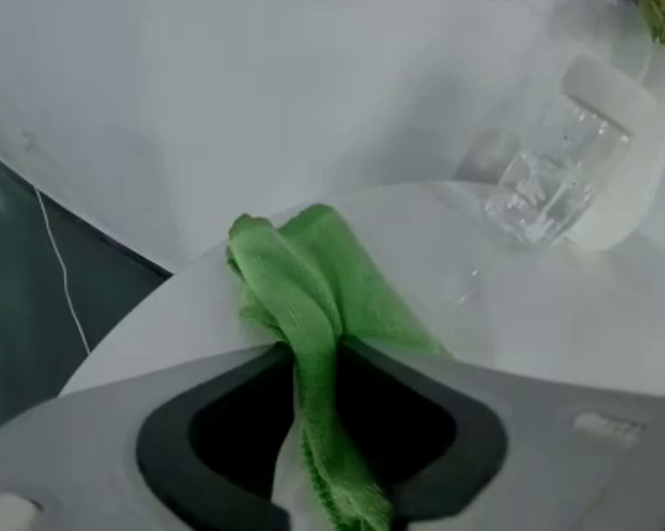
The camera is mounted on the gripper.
the cloth @ (322, 294) distance from lens: 12 cm.
deeper object, the surface at (340, 245) vs the surface at (260, 65): The surface at (260, 65).
camera-to-surface at (245, 270) distance: 11 cm.
the surface at (240, 152) z-depth: 40 cm.
the surface at (469, 294) vs the surface at (292, 79) farther: The surface at (292, 79).
Distance (the surface at (340, 245), the cloth @ (322, 294)): 3 cm.
line length the surface at (292, 79) to the surface at (469, 294): 32 cm.
estimated depth of the surface at (503, 129): 27 cm.
